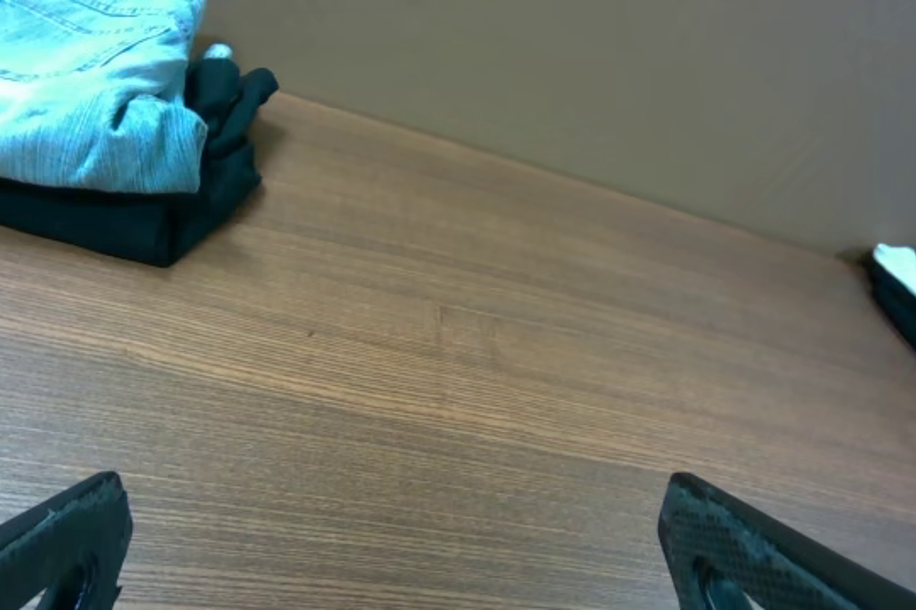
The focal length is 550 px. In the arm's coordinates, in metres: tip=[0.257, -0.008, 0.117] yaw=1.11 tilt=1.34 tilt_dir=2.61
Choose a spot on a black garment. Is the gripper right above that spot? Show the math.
Black garment: pixel (139, 227)
Where the gripper would land: below the picture
Error right in the picture ≈ -0.114 m
Error up in the picture ≈ 0.203 m
Picture right, in the arm's axes = (cos(yaw), sin(yaw)) = (cos(1.11), sin(1.11)) = (0.445, 0.896)
Picture up, in the arm's axes = (-sin(yaw), cos(yaw)) = (-0.896, 0.445)
Move = error right * picture right + error up * picture up = -0.114 * (0.445, 0.896) + 0.203 * (-0.896, 0.445) = (-0.233, -0.012) m
Goal = tip + move = (0.257, -0.008) + (-0.233, -0.012) = (0.024, -0.020) m
Distance to move = sqrt((-0.233)^2 + (-0.012)^2) = 0.233 m
Lined up (within 0.02 m)? 0.233 >= 0.02, so no
